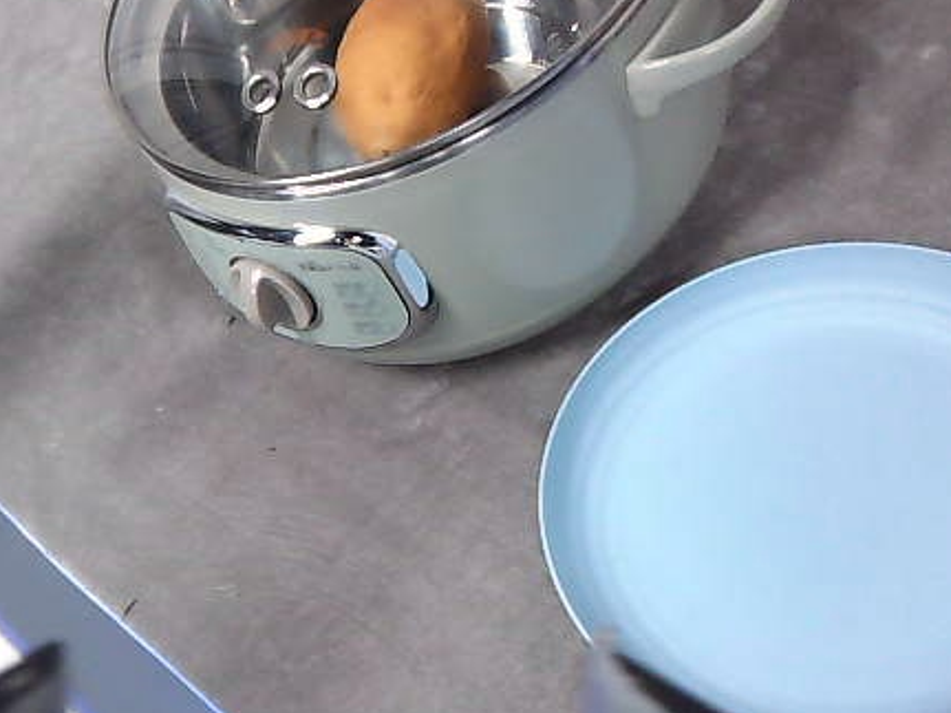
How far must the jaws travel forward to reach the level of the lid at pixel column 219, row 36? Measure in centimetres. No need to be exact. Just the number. 39
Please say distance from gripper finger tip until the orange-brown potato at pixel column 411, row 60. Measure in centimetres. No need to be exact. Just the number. 33
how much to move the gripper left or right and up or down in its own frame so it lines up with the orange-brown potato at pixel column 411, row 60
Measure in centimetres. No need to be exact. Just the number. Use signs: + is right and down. 3, -8
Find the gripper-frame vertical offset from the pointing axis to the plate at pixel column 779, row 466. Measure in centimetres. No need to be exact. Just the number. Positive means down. 6
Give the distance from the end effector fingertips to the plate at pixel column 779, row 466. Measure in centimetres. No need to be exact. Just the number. 30
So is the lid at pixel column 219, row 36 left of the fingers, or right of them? left
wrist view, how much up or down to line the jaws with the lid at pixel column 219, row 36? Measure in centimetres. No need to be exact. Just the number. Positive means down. -9
